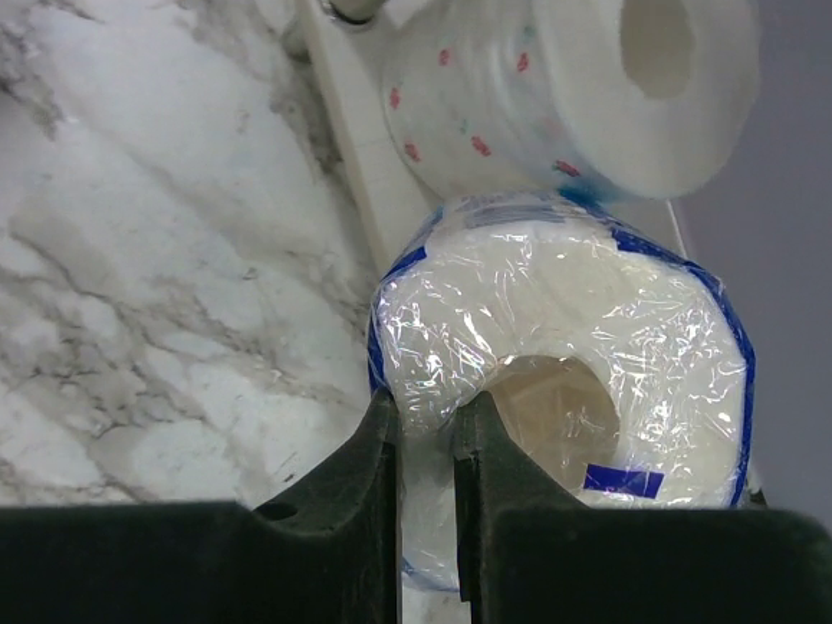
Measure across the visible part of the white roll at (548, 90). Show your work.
Real size ≈ 15.8 cm
Edges: (384, 90), (756, 90)
Size in pixels = 756 - 384 = 372 px
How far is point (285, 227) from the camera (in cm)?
31.0
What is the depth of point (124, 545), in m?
0.033
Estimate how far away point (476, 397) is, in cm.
13.1
